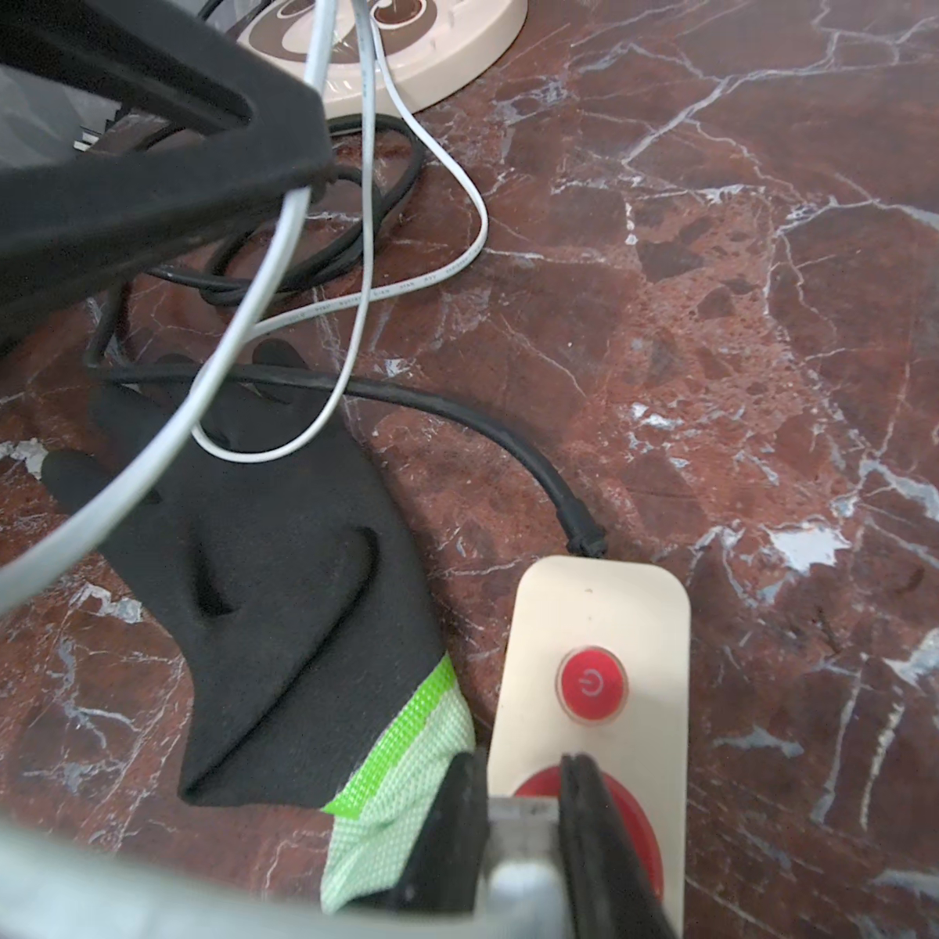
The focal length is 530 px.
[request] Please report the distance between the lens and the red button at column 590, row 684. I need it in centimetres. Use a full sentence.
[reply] Measured from the camera, the red button at column 590, row 684 is 12.9 centimetres away.
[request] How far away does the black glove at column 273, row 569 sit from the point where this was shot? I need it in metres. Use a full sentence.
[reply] The distance between the lens and the black glove at column 273, row 569 is 0.187 metres.
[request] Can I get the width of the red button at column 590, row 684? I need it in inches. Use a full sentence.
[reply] The width across the red button at column 590, row 684 works out to 0.7 inches.
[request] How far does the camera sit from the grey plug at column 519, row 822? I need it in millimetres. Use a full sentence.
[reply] In camera coordinates, the grey plug at column 519, row 822 has a depth of 77 millimetres.
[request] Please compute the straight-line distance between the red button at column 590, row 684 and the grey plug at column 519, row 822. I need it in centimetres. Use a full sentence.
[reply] The direct distance between the red button at column 590, row 684 and the grey plug at column 519, row 822 works out to 5.5 centimetres.
